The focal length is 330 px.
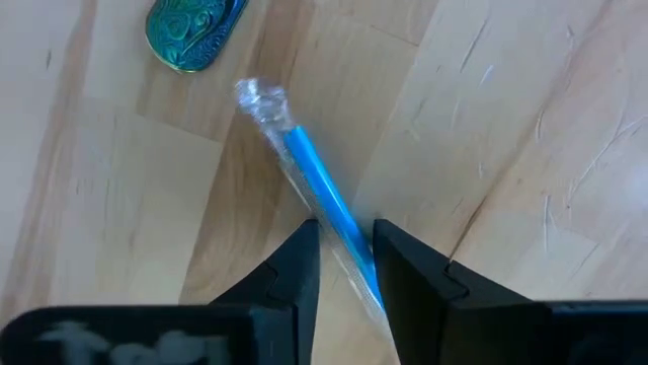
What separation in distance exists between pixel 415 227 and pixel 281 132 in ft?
0.170

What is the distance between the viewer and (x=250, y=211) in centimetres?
10.5

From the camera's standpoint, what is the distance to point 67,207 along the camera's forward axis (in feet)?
0.343

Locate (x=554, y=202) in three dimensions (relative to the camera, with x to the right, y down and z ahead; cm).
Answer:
(7.3, 0.7, 10.4)

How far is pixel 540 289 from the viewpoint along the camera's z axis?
0.113m

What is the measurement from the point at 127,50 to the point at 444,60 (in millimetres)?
89

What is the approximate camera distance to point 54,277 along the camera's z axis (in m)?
0.112

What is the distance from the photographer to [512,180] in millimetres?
102

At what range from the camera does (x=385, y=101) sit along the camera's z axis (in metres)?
0.095

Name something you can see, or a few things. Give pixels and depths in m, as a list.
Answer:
- iridescent bowl [193,29]: 0.087 m

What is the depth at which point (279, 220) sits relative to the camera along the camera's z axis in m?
0.106

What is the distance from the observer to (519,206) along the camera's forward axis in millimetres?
104

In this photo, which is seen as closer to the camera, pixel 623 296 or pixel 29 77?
pixel 29 77

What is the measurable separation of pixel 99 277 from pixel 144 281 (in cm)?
1.5

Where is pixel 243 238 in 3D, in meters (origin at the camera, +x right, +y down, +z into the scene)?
(-0.026, 0.019, 0.108)

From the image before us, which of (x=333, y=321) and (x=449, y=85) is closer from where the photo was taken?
(x=449, y=85)

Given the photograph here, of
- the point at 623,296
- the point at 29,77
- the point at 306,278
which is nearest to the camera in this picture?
the point at 306,278
